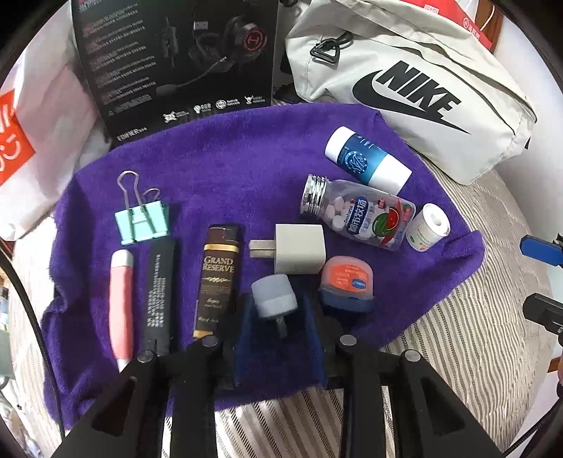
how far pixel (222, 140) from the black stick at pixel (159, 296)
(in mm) 144 mm
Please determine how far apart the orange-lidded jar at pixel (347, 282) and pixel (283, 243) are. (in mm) 44 mm
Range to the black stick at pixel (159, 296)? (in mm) 117 mm
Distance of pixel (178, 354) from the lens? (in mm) 71 mm
